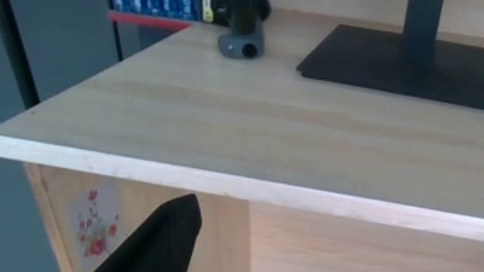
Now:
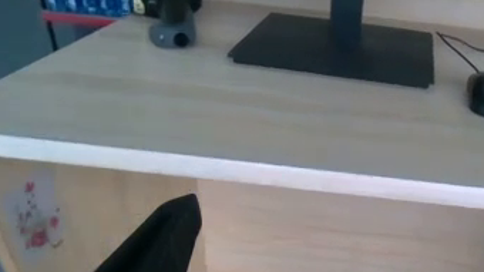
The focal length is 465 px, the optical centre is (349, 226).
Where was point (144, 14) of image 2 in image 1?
[213, 23]
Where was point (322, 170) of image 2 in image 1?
[399, 205]
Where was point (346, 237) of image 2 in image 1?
[396, 254]
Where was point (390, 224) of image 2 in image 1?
[444, 245]
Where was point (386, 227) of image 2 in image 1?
[439, 247]
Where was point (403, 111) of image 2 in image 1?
[482, 139]
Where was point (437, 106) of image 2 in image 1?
out of view
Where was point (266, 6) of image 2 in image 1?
[337, 17]
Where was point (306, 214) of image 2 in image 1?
[357, 229]
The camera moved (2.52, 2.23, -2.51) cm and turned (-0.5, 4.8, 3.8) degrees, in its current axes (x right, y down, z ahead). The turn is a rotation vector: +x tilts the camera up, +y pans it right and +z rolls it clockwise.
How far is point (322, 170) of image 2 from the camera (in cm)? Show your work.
In image 1: (399, 205)
Lens distortion: small
Without the rotation = (399, 205) rotated by (0.5, -4.8, -3.8) degrees = (358, 199)
Shift in x = 358 − 322 = 36 px
Pixels from centre = 358 − 349 = 9 px
Depth = (focal length × move right − pixels from centre × move ahead) ÷ shift = (465 × 2.52 − 9 × (-2.51)) ÷ 36 = (1171.8 − (-22.59)) ÷ 36 = 1194.39 ÷ 36 = 33.2 cm
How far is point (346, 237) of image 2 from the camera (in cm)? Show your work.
In image 1: (396, 254)
Lens distortion: small
Without the rotation = (396, 254) rotated by (0.5, -4.8, -3.8) degrees = (359, 248)
Shift in x = 359 − 346 = 13 px
Pixels from centre = 359 − 349 = 10 px
Depth = (focal length × move right − pixels from centre × move ahead) ÷ shift = (465 × 2.52 − 10 × (-2.51)) ÷ 13 = (1171.8 − (-25.1)) ÷ 13 = 1196.9 ÷ 13 = 92.1 cm
